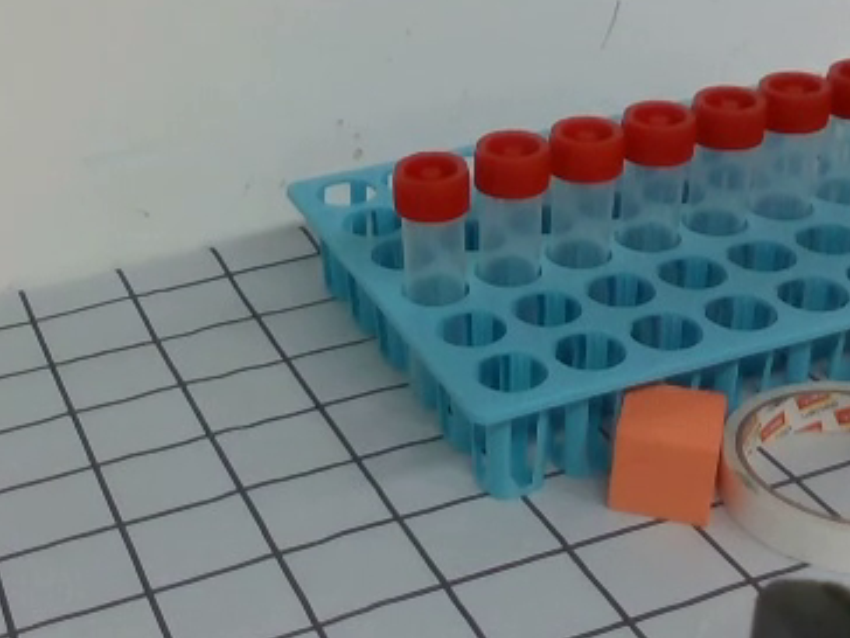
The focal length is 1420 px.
need width of the test tube seen at (430, 178) Answer: Roughly 0.9 in.
What is the distance between the test tube seen at (430, 178) and the tape roll seen at (823, 541), measured point to point? Answer: Roughly 7.5 in.
how far away is the tape roll from the camera in this shot Answer: Roughly 18.9 in.
Report the longest visible dimension of the test tube seen at (430, 178). Answer: Roughly 2.3 in.
